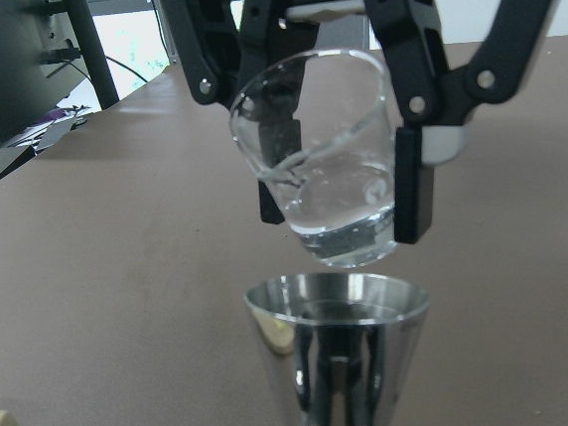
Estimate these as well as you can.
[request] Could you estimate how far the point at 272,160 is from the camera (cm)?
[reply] That's 16.1 centimeters.
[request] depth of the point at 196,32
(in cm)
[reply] Close to 17.8 centimeters.
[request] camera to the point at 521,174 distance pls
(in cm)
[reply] It's 49.4 centimeters away.
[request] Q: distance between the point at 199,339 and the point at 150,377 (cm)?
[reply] Straight line: 4.3 centimeters.
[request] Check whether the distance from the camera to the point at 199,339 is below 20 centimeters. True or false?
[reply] false
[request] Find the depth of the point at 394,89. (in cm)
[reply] The camera is 14.8 centimeters from the point at 394,89.
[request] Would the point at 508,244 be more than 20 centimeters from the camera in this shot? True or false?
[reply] true
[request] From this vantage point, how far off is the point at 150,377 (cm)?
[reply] Close to 31.8 centimeters.
